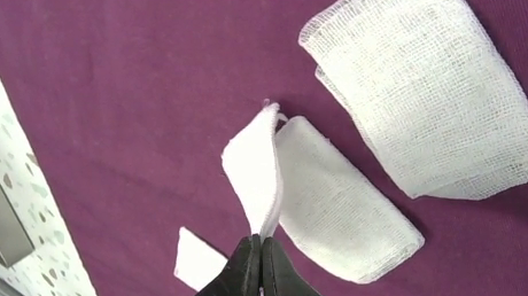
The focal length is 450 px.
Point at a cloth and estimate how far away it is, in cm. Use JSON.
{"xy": [140, 29], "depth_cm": 19.4}
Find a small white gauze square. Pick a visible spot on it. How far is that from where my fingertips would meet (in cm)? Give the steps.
Where the fingertips would meet: at (262, 246), depth ≈ 14.9 cm
Small white gauze square: at (434, 101), depth ≈ 13.1 cm
Ahead = object depth - fingertip depth = 13.1 - 14.9 = -1.8 cm
Right of the fingertips ≈ 5.0 cm
Down from the fingertips ≈ -4.4 cm
Straight-line distance = √(ahead² + right² + down²) = √((-1.8)² + 5.0² + (-4.4)²) = 6.9 cm
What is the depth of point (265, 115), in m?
0.17
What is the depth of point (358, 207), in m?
0.17
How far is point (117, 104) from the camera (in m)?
0.23
